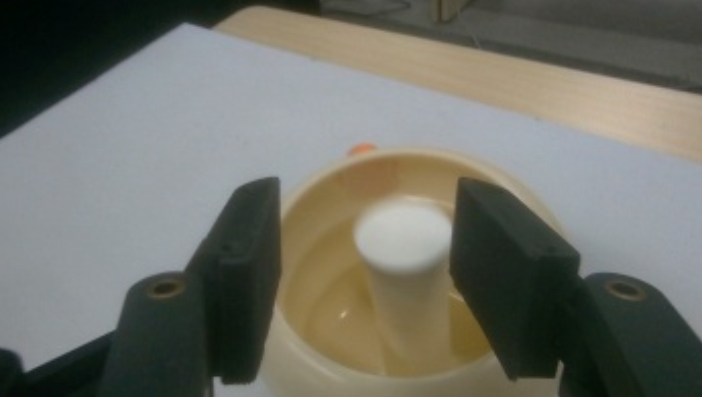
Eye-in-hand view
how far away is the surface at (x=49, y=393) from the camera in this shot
It's 5.9cm away.

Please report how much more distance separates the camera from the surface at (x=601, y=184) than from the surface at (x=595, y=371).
Roughly 20.3cm.

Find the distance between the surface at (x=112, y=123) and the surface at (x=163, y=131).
~5.7cm

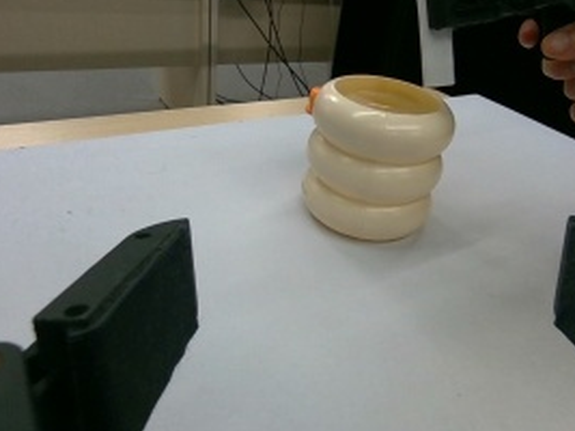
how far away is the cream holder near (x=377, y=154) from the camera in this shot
It's 30.0cm away.

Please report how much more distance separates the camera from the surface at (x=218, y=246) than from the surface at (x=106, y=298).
Roughly 25.6cm.

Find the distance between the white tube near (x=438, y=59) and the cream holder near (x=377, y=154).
~7.1cm

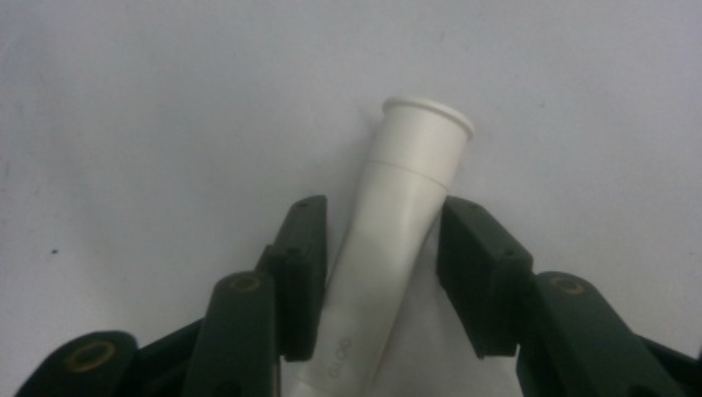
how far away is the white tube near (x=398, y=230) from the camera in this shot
It's 9.3cm away.

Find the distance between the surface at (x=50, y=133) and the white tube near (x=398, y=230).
~13.1cm

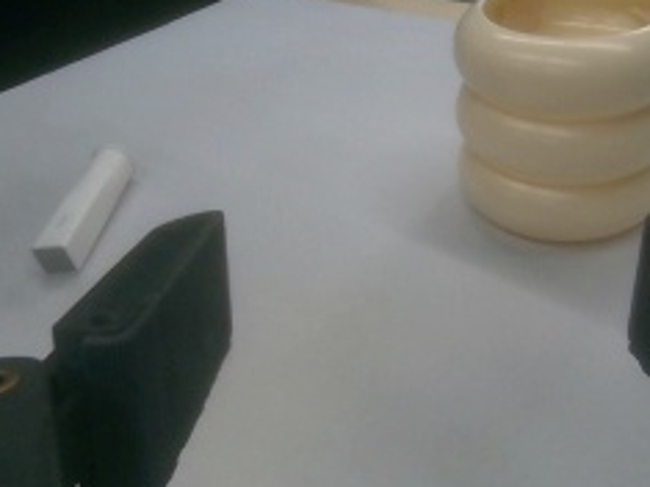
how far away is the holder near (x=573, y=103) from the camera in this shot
It's 22.8cm away.

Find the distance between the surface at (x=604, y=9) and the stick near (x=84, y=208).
~28.5cm

